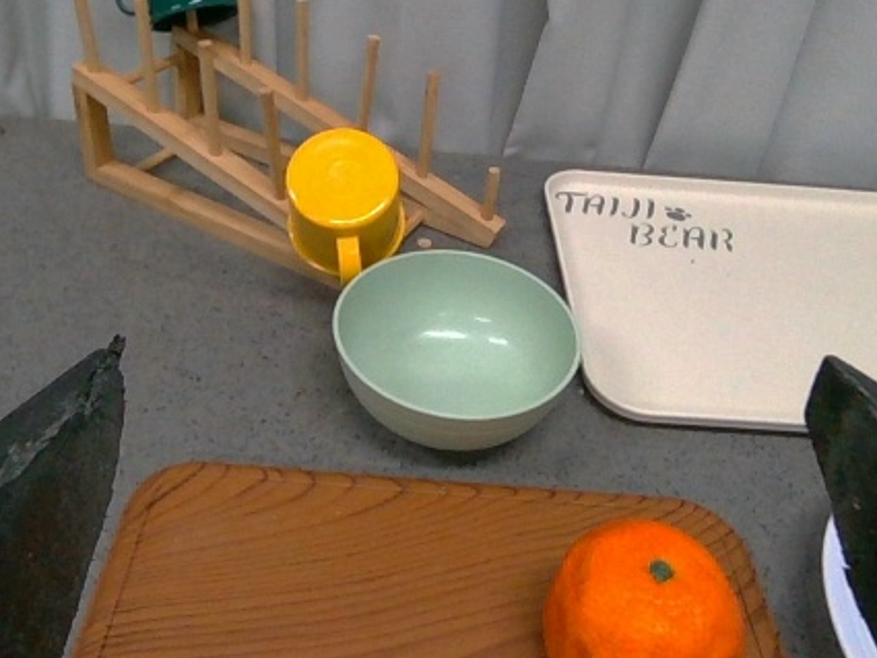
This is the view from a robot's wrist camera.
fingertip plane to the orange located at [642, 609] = 110 mm
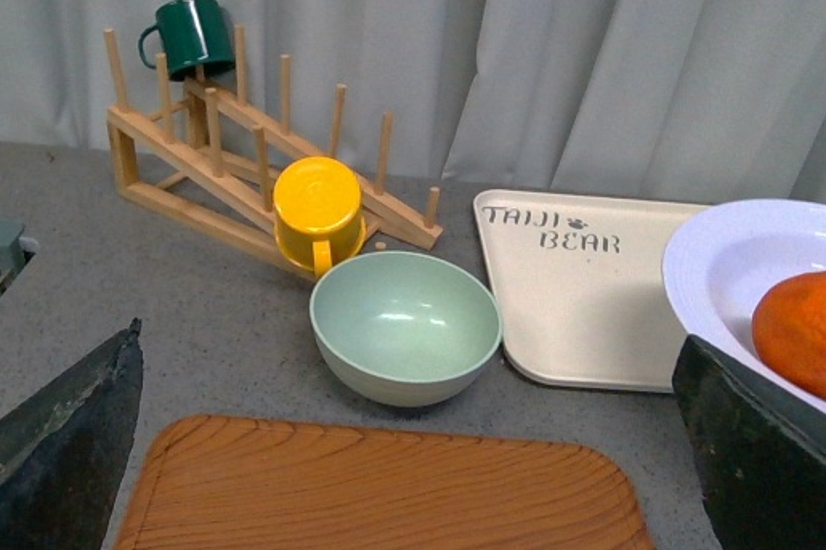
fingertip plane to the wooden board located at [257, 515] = 161 mm
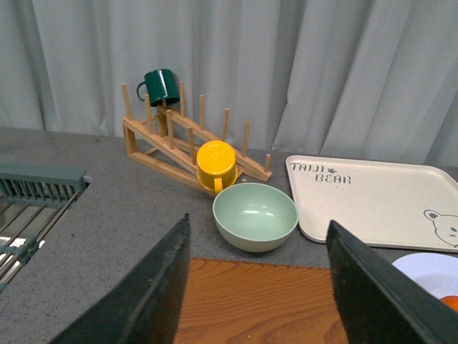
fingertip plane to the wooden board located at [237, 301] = 164 mm
